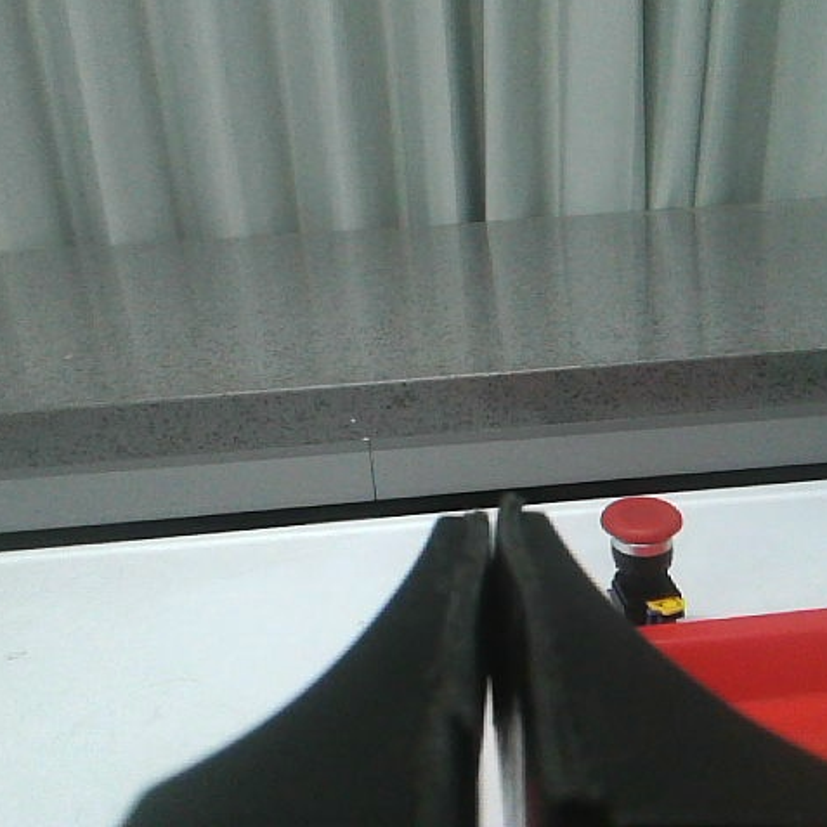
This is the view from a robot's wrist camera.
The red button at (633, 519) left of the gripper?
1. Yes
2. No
2
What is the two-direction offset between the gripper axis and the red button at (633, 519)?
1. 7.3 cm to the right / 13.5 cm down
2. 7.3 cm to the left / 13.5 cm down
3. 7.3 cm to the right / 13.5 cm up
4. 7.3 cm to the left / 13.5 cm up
1
